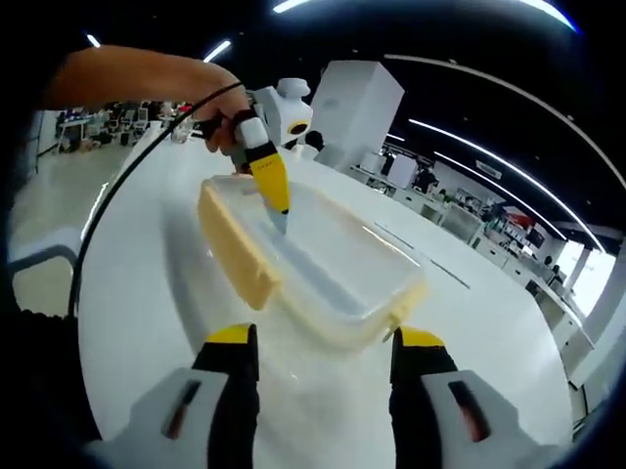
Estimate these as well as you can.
Need depth of the spot at pixel (452, 177) from the camera. (in meters)
4.91 meters.
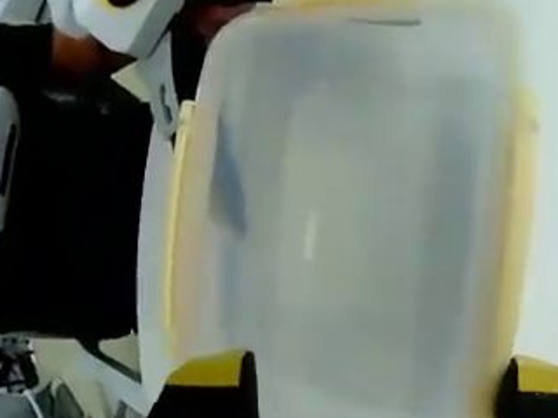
Need depth of the spot at pixel (180, 284) from the camera. (in meters)
0.17 meters.
